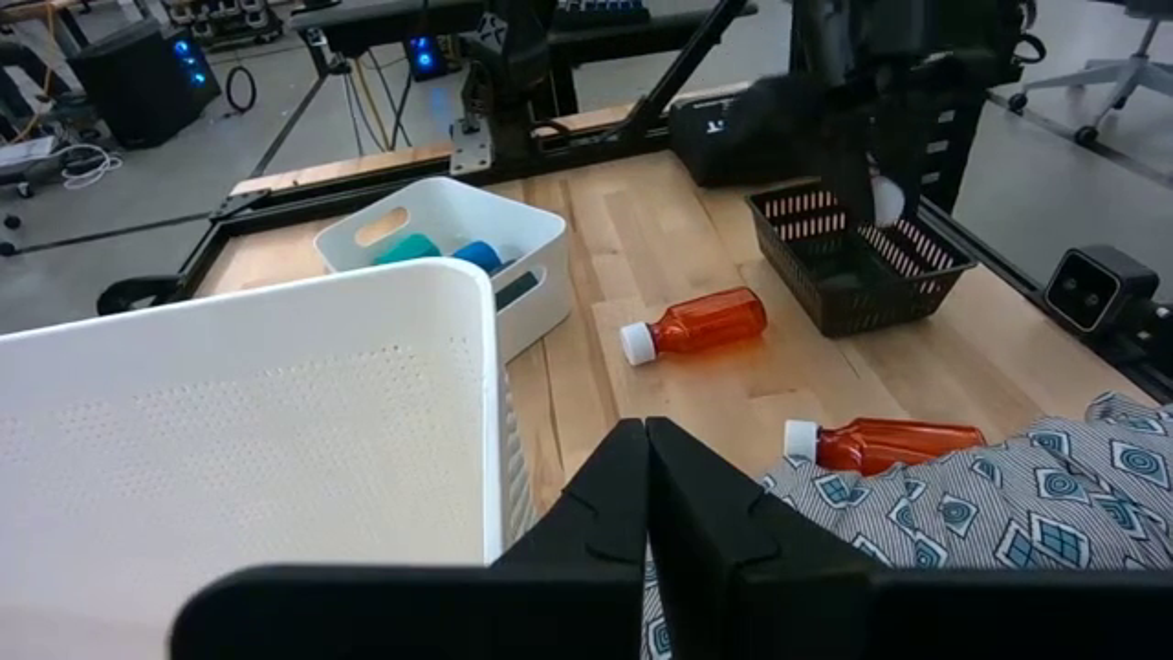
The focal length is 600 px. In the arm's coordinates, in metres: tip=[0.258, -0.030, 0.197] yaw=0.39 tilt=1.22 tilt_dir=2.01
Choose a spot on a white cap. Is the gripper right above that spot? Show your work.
White cap: at (636, 336)
Going straight down, the gripper lands: below the picture
Error right in the picture ≈ -0.006 m
Error up in the picture ≈ 0.260 m
Picture right, in the arm's axes = (cos(yaw), sin(yaw)) = (cos(0.39), sin(0.39)) = (0.925, 0.380)
Picture up, in the arm's axes = (-sin(yaw), cos(yaw)) = (-0.380, 0.925)
Move = error right × picture right + error up × picture up = -0.006 × (0.925, 0.380) + 0.260 × (-0.380, 0.925) = (-0.104, 0.238) m
Goal = tip + move = (0.258, -0.030) + (-0.104, 0.238) = (0.154, 0.208) m
Length of the move = √((-0.104)² + 0.238²) = 0.260 m
Lined up (within 0.02 m)? 0.260 ≥ 0.02, so no
